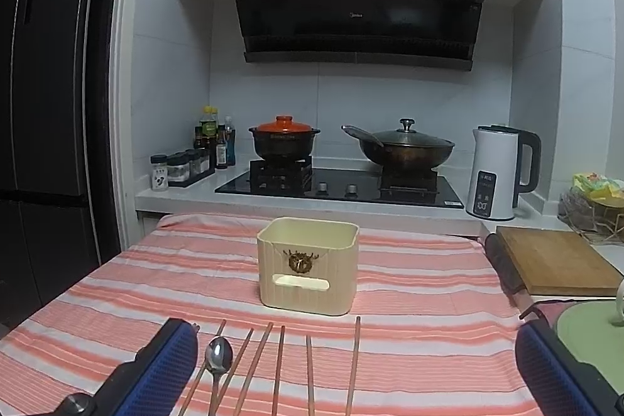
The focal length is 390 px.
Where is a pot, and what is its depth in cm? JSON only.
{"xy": [405, 149], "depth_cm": 114.0}
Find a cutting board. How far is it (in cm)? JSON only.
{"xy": [555, 263], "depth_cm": 66.7}
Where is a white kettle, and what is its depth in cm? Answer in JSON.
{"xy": [495, 183], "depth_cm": 96.2}
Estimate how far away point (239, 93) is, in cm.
153.7
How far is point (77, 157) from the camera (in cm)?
99.4
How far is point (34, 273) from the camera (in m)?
1.143
